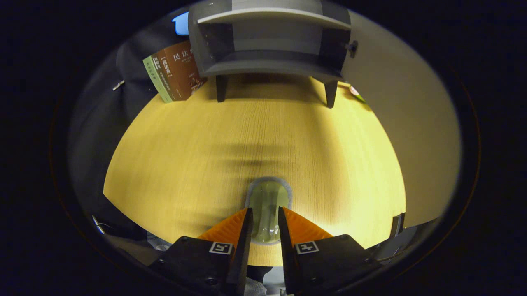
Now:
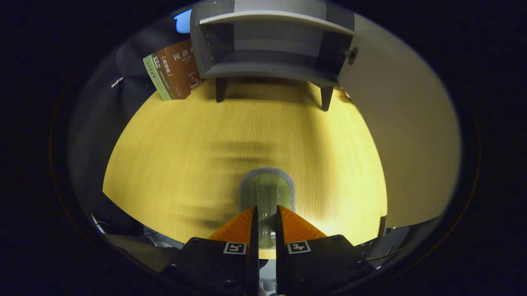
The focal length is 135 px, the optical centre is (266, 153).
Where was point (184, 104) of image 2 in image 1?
[185, 105]
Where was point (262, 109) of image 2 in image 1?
[264, 109]
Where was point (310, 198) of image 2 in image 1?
[319, 200]
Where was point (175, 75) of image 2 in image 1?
[175, 76]
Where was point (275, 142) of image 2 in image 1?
[279, 141]
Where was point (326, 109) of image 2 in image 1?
[331, 106]
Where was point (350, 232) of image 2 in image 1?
[362, 235]
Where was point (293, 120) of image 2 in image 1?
[297, 118]
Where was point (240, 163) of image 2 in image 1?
[242, 166]
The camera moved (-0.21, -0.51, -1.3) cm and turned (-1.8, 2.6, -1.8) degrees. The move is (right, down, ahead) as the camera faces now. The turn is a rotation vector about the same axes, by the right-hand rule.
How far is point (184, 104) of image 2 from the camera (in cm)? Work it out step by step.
Match in image 1: (185, 105)
Lens distortion: too large to triangulate
Depth ≈ 22.6 cm
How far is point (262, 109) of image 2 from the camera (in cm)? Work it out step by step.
Match in image 1: (264, 109)
Lens distortion: too large to triangulate
Depth ≈ 22.7 cm
